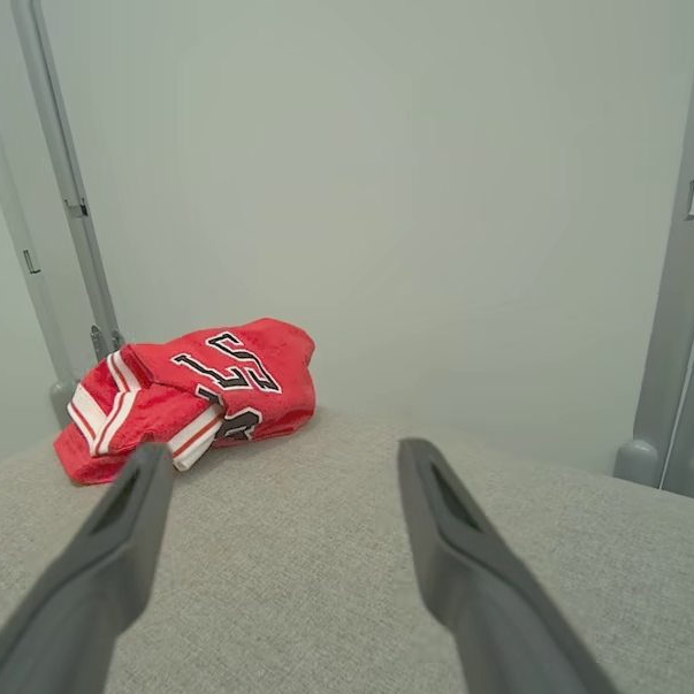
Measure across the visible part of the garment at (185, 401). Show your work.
Physical size: about 19.7 cm
Edge pixels: (71, 423), (311, 378)
Size in pixels = sqrt((311 - 71)^2 + (423 - 378)^2) = 244 px
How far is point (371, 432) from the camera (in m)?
0.443
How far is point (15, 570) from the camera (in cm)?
33.7
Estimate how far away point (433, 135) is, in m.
0.621
